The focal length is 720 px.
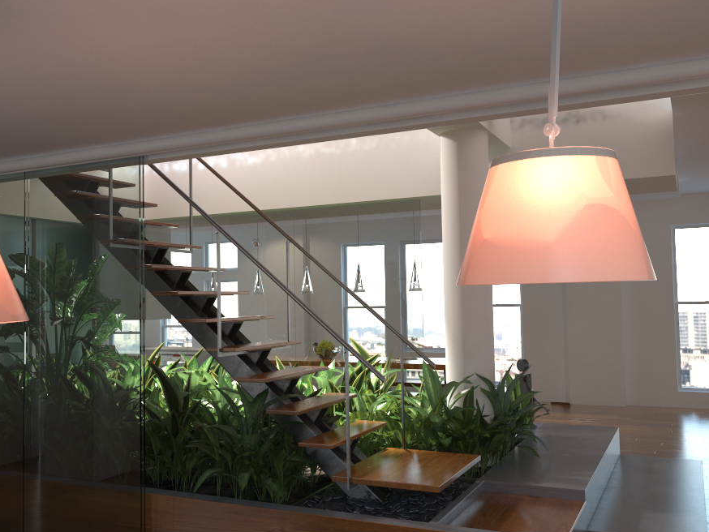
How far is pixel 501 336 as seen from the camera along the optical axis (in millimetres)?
10334

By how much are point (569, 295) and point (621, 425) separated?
218cm

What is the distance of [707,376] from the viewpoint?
30.3ft

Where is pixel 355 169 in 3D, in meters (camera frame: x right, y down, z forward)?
(0.01, -0.81, 6.05)

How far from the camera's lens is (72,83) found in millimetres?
2904

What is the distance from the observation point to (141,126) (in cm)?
362

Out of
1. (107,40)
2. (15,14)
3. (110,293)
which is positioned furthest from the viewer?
(110,293)

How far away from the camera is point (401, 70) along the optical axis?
2842mm

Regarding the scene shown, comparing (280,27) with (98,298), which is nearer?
(280,27)

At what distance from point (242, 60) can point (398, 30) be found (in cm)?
62

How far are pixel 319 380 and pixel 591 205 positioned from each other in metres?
4.34

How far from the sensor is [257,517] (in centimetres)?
372

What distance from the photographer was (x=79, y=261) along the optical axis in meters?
4.22

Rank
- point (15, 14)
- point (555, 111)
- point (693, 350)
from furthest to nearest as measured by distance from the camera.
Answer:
point (693, 350), point (15, 14), point (555, 111)

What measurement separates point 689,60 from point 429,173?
3053 millimetres

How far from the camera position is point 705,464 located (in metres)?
6.18

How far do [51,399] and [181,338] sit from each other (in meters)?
2.67

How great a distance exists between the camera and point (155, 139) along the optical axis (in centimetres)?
389

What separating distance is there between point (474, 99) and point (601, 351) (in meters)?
7.23

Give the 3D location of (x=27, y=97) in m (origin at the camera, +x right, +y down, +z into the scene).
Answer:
(-1.42, -0.73, 3.08)

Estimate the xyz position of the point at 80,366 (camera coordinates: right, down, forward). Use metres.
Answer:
(-1.61, 0.59, 4.18)

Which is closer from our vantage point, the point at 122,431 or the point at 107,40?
the point at 107,40

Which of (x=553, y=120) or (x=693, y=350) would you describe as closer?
(x=553, y=120)
